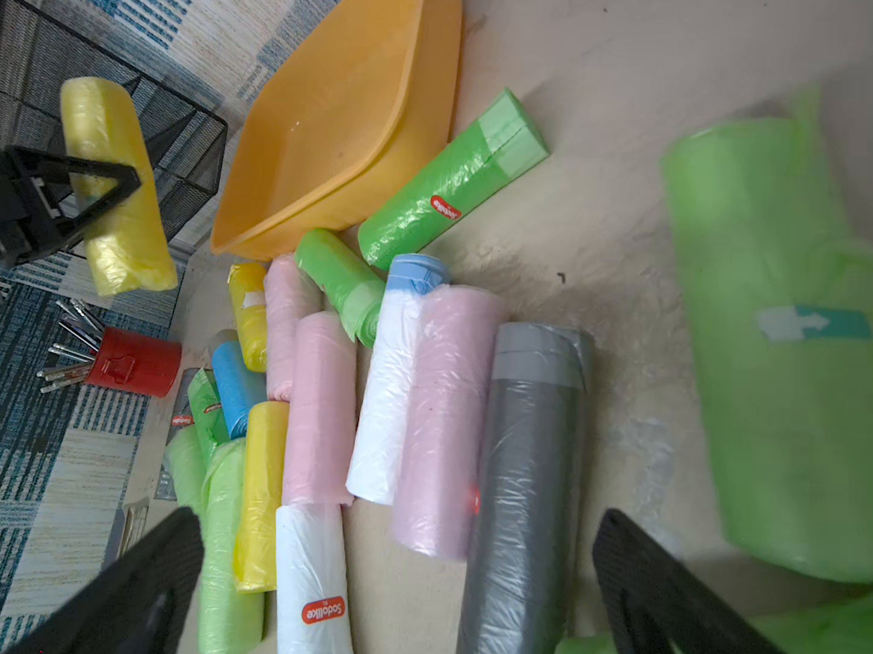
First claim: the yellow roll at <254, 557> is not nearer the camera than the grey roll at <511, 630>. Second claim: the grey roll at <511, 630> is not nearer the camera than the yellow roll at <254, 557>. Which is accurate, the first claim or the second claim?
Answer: the first claim
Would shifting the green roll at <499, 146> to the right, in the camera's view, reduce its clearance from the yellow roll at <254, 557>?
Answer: no
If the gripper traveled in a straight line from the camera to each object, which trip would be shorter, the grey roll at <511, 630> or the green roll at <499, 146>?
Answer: the grey roll
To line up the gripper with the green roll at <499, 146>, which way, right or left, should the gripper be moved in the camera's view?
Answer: right
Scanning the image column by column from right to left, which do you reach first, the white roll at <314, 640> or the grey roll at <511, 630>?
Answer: the grey roll
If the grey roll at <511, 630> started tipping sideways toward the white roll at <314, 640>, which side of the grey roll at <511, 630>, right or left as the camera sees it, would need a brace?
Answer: left
